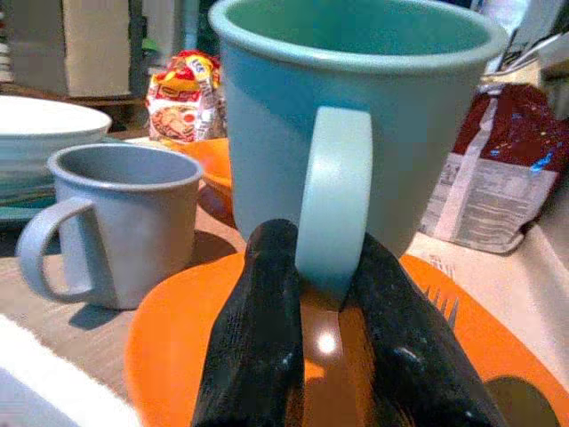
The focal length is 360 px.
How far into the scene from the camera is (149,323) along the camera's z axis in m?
0.18

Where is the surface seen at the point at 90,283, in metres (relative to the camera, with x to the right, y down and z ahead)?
(-0.109, 0.041, 0.200)

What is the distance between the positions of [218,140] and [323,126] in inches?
13.78

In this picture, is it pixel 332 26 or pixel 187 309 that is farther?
pixel 187 309

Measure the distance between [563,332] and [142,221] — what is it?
0.28 m

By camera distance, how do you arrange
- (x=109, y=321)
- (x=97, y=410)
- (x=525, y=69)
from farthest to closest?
(x=525, y=69) → (x=109, y=321) → (x=97, y=410)

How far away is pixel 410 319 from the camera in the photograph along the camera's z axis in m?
0.06

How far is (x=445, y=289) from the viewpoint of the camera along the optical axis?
256 mm

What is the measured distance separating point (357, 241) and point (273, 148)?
50 millimetres

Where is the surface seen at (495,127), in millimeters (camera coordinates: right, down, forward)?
(209, -83, 352)

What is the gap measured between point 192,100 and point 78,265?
0.38 metres

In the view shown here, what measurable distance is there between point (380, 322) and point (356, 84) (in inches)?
2.18

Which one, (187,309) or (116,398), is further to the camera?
(187,309)

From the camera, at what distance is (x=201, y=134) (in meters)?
0.53

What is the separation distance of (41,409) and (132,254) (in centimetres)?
7.8

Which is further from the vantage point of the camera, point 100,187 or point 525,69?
point 525,69

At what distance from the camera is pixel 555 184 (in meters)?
0.34

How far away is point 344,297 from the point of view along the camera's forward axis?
76mm

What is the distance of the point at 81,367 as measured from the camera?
0.554 feet

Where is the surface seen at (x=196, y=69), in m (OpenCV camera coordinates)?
(-0.129, -0.206, 0.520)

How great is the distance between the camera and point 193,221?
9.08 inches

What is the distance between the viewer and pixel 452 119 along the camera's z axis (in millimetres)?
106

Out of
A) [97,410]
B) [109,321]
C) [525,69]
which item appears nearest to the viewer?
[97,410]
